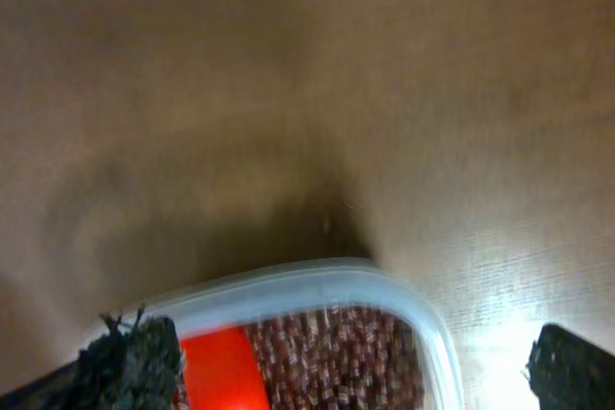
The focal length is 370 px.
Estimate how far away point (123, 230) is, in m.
0.202
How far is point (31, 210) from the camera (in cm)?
19.7
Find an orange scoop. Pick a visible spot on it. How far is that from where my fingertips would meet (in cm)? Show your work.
Where the fingertips would meet: pixel (359, 340), depth ≈ 9.5 cm
Orange scoop: pixel (224, 386), depth ≈ 16.5 cm
Forward = object depth - fingertip depth = 16.5 - 9.5 = 7.0 cm
Right of the fingertips ≈ -6.1 cm
Down from the fingertips ≈ 4.7 cm
Total distance = √(forward² + right² + down²) = √(7.0² + (-6.1)² + 4.7²) = 10.4 cm
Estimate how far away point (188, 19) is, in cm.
17.9
